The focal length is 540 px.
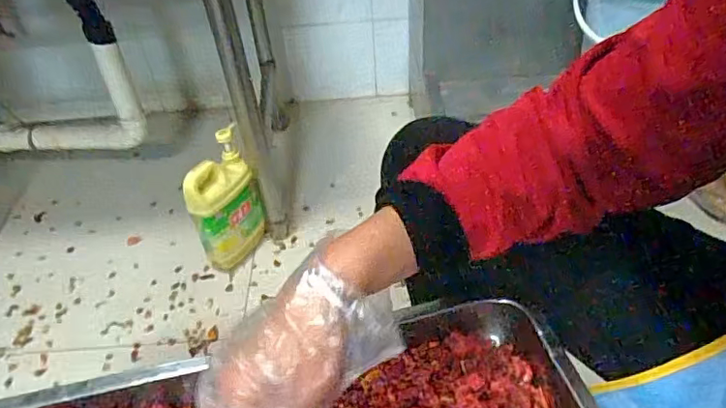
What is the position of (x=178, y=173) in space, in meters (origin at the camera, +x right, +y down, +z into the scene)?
(-0.447, -0.074, 1.308)

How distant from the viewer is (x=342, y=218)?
3.722 feet

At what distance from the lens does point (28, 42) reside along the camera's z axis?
127.6cm

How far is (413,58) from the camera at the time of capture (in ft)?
4.34

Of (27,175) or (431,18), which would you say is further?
(27,175)

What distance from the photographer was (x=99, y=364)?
0.90 m

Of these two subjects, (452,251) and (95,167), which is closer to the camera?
(452,251)

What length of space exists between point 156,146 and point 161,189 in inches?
5.67

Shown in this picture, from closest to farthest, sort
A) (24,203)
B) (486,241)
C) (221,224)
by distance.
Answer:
(486,241) < (221,224) < (24,203)

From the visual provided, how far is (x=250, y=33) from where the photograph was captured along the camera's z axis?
1.16m

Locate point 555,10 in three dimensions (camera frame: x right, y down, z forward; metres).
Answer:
(0.374, -0.378, 1.050)

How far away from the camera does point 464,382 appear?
40.2cm

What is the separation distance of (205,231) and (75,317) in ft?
0.92

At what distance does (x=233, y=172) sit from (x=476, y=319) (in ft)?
1.99

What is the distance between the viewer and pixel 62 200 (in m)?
1.22

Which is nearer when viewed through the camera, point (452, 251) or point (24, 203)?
point (452, 251)

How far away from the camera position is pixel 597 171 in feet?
1.18

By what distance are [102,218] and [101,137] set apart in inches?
7.13

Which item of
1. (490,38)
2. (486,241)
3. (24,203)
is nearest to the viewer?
(486,241)

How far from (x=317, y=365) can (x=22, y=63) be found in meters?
1.38

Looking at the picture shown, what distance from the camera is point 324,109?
1388 millimetres

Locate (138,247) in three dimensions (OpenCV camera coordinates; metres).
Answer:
(-0.451, 0.087, 1.087)

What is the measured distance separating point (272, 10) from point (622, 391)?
1.13 metres
